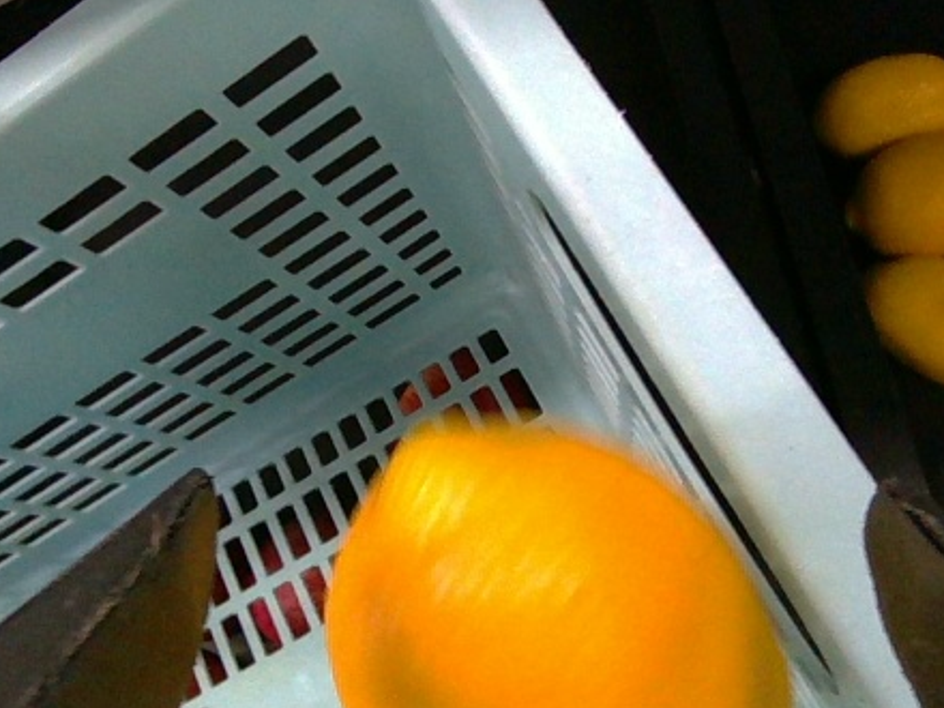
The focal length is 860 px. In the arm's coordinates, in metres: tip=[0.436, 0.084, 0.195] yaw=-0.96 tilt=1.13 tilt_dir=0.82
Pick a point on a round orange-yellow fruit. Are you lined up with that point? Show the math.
Round orange-yellow fruit: pixel (556, 636)
Spot straight below the gripper: (625, 590)
Offset right in the image ~ -0.010 m
Offset up in the image ~ -0.008 m
Image right, in the arm's axes = (cos(yaw), sin(yaw)) = (cos(-0.96), sin(-0.96)) = (0.574, -0.819)
Image up, in the arm's axes = (-sin(yaw), cos(yaw)) = (0.819, 0.574)
Move = offset right * image right + offset up * image up = -0.010 * (0.574, -0.819) + (-0.008) * (0.819, 0.574) = (-0.012, 0.004) m
New position = tip + move = (0.436, 0.084) + (-0.012, 0.004) = (0.424, 0.088) m
Length of the move = sqrt((-0.012)**2 + 0.004**2) = 0.013 m
Lined up (within 0.02 m)? 0.013 < 0.02, so yes
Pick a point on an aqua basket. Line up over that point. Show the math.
Aqua basket: pixel (644, 241)
Spot straight below the gripper: (625, 590)
Offset right in the image ~ 0.013 m
Offset up in the image ~ 0.048 m
Image right, in the arm's axes = (cos(yaw), sin(yaw)) = (cos(-0.96), sin(-0.96)) = (0.574, -0.819)
Image up, in the arm's axes = (-sin(yaw), cos(yaw)) = (0.819, 0.574)
Move = offset right * image right + offset up * image up = 0.013 * (0.574, -0.819) + 0.048 * (0.819, 0.574) = (0.047, 0.017) m
New position = tip + move = (0.436, 0.084) + (0.047, 0.017) = (0.483, 0.101) m
Length of the move = sqrt(0.047**2 + 0.017**2) = 0.050 m
Lined up already (within 0.02 m)? 0.050 >= 0.02, so no
